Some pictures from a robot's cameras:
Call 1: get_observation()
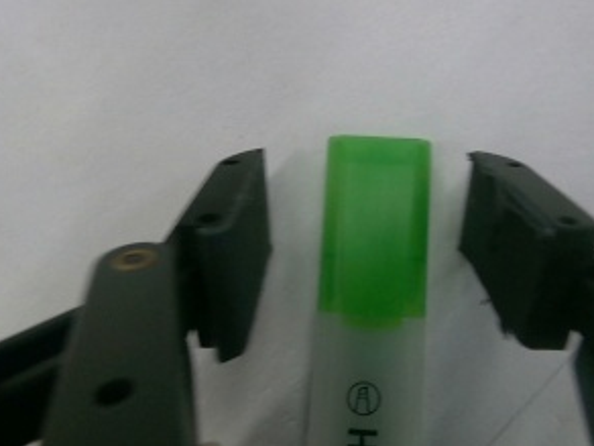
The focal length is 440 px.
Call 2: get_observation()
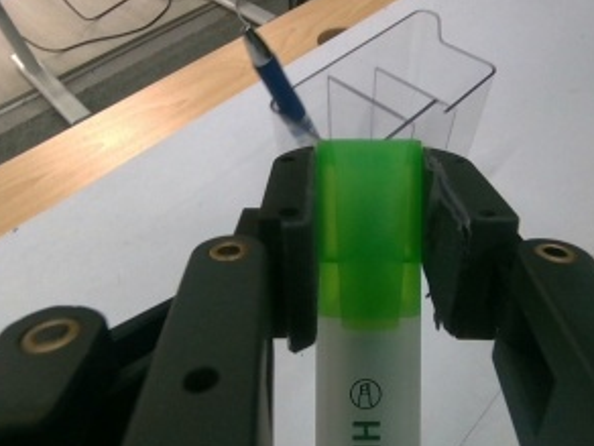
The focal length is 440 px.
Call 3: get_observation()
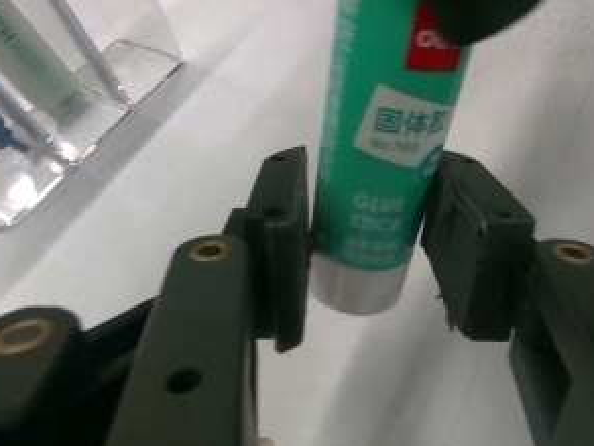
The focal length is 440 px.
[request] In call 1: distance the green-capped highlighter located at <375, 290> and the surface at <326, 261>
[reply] 1.2cm.
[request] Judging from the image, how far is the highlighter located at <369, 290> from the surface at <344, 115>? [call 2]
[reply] 18.5cm.
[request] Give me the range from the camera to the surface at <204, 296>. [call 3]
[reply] 6.4cm.
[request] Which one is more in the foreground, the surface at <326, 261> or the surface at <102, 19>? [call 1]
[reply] The surface at <326, 261>.
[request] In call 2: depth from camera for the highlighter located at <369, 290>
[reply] 9.7cm.
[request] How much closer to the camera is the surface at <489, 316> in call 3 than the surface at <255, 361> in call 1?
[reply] 2.6cm.
